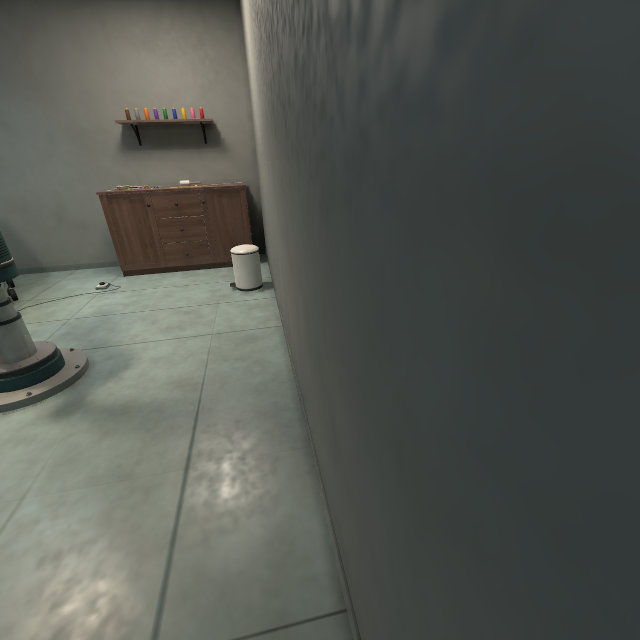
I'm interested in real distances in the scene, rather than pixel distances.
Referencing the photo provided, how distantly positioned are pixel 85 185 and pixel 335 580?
423.5 cm

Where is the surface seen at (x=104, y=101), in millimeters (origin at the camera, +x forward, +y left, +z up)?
(3288, 2124, 2154)

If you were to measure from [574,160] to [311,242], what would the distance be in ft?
2.210

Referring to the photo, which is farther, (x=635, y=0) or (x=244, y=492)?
(x=244, y=492)

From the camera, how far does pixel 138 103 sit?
3.347m

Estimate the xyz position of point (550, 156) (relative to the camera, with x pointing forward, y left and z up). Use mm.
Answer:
(146, -101, 72)

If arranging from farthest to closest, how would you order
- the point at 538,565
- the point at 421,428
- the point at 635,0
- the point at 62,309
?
1. the point at 62,309
2. the point at 421,428
3. the point at 538,565
4. the point at 635,0

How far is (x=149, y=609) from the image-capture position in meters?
0.884

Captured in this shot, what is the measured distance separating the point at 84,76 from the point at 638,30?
4.462 meters

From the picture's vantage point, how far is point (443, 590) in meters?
0.305

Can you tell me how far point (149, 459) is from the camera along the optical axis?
1.335 metres

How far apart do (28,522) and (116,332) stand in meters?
1.465

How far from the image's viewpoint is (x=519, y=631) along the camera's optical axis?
205 mm

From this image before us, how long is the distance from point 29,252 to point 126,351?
8.919 feet

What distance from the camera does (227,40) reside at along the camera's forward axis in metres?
3.279

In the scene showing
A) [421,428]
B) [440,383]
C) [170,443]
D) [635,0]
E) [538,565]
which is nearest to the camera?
[635,0]

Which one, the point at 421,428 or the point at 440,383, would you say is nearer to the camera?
the point at 440,383

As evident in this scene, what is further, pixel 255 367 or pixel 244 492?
pixel 255 367

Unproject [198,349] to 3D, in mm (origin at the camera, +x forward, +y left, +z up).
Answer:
(2113, 770, -187)

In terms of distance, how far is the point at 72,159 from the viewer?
11.256 ft

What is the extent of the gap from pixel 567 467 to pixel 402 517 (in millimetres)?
284

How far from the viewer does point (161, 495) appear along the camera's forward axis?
46.77 inches

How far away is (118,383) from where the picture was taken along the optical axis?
1.811 meters
